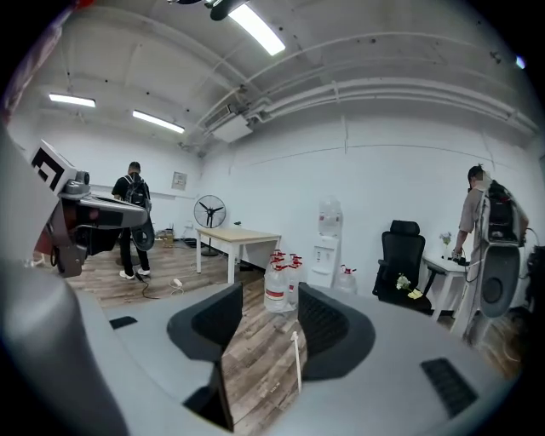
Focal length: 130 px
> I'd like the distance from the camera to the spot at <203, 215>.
275.9 cm.
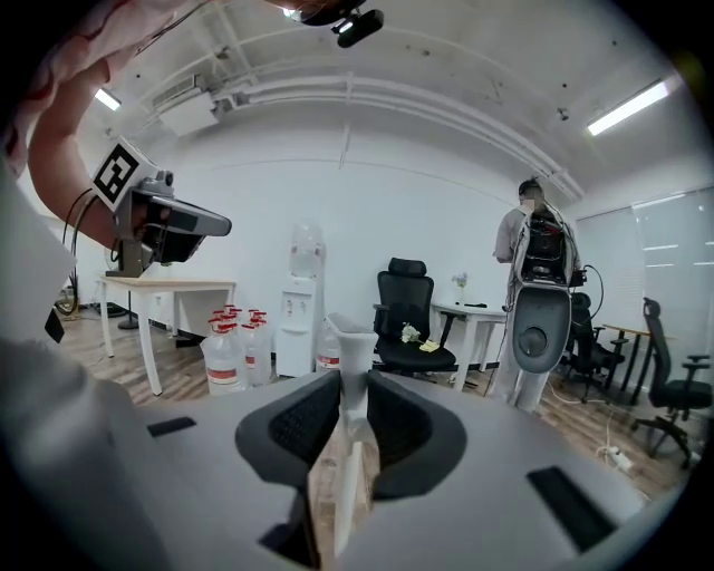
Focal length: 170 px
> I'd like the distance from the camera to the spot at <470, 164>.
161.8 cm.
